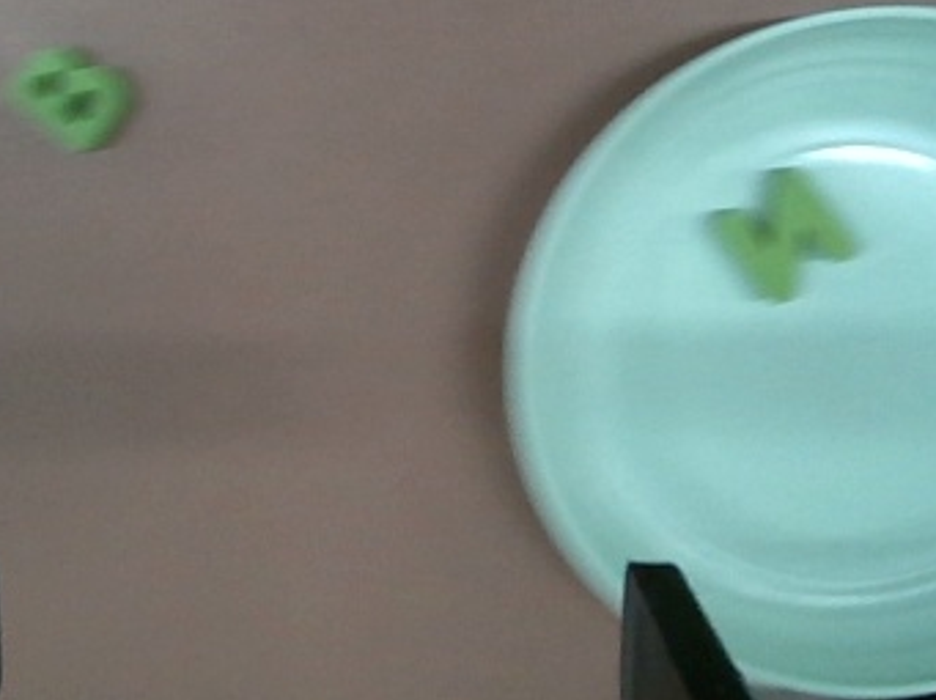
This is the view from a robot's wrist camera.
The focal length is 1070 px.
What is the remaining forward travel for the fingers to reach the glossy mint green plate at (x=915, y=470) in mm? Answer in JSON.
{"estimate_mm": 141}

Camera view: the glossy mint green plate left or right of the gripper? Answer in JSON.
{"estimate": "right"}

